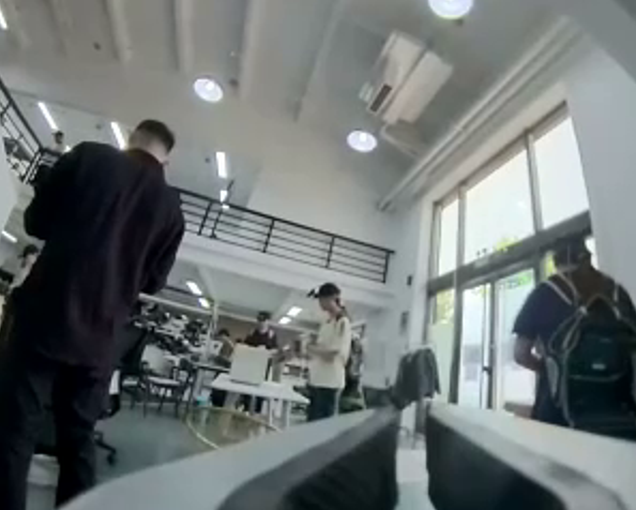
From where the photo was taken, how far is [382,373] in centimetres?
548.5

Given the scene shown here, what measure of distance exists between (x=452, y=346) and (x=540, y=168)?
2876 millimetres

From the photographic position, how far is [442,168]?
17.658ft

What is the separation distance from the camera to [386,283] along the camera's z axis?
628.1cm

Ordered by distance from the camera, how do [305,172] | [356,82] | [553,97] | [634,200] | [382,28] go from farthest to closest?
[305,172]
[356,82]
[382,28]
[553,97]
[634,200]

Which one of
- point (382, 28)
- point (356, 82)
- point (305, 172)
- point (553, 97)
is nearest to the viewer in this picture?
point (553, 97)

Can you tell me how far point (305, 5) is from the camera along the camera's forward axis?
4.363m

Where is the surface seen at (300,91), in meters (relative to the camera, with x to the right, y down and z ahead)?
(-0.425, -3.150, 5.941)

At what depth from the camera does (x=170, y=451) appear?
246.7 centimetres

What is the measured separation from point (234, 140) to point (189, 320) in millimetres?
3408

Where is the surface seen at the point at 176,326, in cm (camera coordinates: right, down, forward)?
(-230.8, 114.3, 519.8)

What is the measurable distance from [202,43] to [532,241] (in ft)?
21.034

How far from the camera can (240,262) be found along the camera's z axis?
18.889ft

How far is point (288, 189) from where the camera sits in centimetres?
630.0

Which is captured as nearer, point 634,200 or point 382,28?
point 634,200

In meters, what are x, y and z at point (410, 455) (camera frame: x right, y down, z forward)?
(0.978, 2.370, 3.326)

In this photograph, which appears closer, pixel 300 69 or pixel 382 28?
pixel 382 28

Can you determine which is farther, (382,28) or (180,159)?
(180,159)

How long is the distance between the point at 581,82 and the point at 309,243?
5046 millimetres

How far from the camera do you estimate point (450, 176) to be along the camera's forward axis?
17.107ft

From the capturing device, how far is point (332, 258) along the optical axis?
623.8cm

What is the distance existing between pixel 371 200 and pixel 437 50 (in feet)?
10.623

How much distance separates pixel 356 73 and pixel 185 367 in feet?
17.571
